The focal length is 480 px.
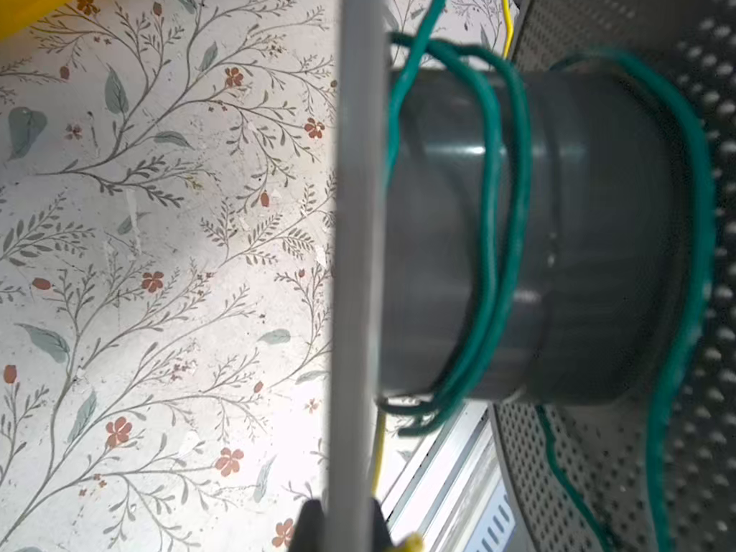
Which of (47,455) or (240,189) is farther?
(240,189)

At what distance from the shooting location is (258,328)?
350 mm

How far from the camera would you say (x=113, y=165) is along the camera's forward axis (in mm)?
306

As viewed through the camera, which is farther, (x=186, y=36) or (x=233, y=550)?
(x=186, y=36)

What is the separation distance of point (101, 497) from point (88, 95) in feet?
0.772

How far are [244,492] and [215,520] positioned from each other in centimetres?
2.3

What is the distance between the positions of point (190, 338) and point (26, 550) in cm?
13.5

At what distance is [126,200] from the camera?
0.308 m

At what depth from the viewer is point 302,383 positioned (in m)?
0.364

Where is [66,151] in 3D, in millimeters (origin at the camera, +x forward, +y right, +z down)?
(290, -191, -74)

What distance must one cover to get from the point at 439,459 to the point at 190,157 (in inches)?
12.23

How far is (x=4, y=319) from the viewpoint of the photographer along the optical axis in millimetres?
261

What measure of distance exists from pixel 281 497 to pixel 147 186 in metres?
0.222

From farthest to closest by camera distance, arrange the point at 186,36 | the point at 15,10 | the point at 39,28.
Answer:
the point at 186,36 → the point at 39,28 → the point at 15,10

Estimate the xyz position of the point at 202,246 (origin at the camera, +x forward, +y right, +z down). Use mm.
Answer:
(333, -117, -20)

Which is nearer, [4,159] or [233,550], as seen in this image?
[4,159]

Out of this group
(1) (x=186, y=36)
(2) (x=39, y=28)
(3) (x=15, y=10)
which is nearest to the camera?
(3) (x=15, y=10)

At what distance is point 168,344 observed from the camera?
1.024ft

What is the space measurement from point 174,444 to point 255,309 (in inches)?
3.89

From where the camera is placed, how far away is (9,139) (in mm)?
273

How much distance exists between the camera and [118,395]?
290 mm

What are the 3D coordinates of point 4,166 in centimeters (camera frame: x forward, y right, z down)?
(27.0, -21.6, -6.1)

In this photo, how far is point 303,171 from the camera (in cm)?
39.2
